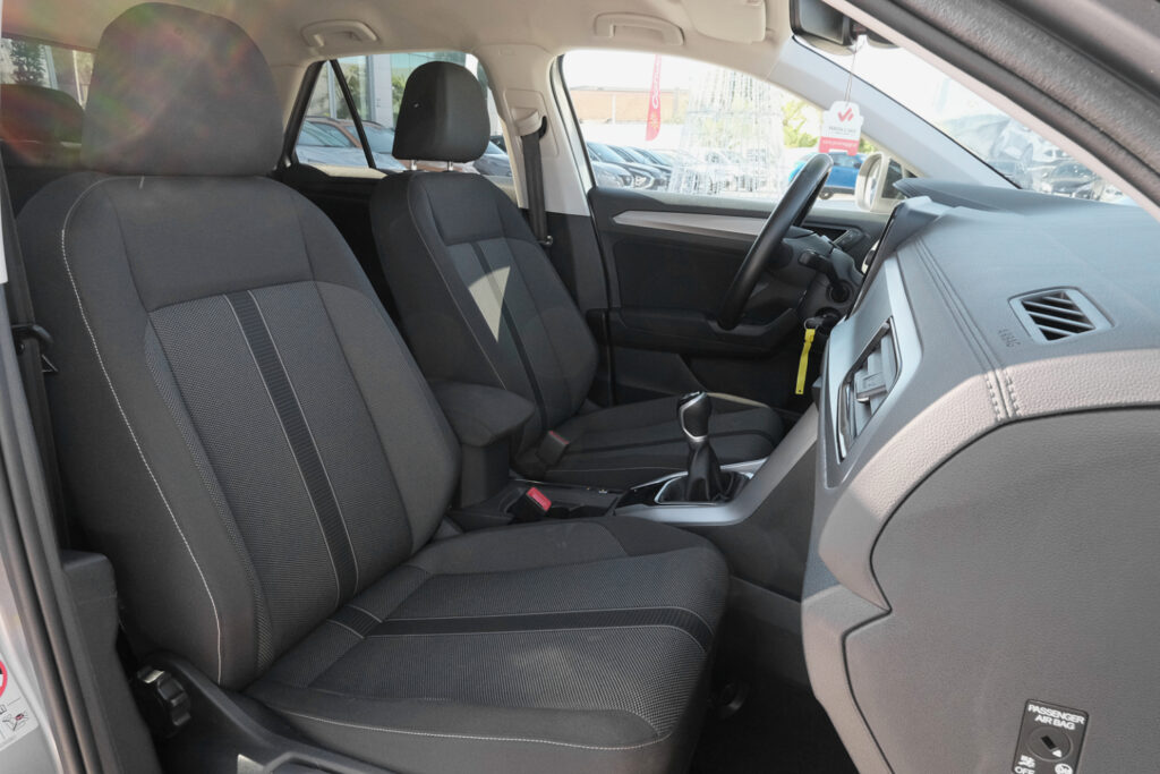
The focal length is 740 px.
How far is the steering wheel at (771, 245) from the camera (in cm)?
143.7
